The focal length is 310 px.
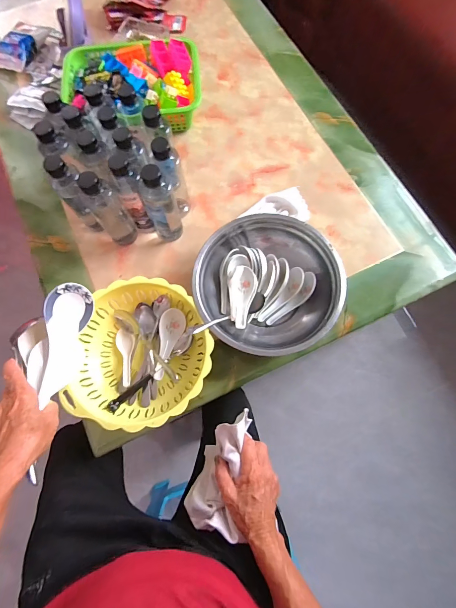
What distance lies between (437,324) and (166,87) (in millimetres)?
1187

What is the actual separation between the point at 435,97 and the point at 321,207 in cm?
86.0

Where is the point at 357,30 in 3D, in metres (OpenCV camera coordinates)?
(0.499, -1.054, 1.176)

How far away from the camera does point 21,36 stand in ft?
2.474

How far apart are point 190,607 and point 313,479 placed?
0.861 meters

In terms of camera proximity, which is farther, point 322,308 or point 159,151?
point 322,308

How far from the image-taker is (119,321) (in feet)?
1.875

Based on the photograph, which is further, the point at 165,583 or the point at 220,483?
the point at 220,483

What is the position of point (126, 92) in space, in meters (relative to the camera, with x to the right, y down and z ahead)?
(-0.176, -0.365, 0.527)

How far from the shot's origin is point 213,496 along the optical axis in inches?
17.59

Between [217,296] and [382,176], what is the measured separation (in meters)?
0.454

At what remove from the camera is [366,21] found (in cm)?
113.5

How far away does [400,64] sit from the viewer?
1.139 meters

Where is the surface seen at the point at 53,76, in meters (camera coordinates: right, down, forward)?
(-0.437, -0.569, 0.764)

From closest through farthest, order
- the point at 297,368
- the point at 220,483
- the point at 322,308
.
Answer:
the point at 220,483 → the point at 322,308 → the point at 297,368

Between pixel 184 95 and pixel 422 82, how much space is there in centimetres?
95.0

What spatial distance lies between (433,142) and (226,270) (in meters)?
1.123

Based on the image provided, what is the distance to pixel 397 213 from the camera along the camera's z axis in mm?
644

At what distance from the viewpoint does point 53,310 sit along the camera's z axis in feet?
1.412

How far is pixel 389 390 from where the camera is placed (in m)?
1.034

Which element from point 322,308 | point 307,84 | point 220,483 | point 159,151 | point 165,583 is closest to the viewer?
point 165,583

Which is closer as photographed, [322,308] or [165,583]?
[165,583]

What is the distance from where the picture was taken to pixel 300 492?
3.484 feet
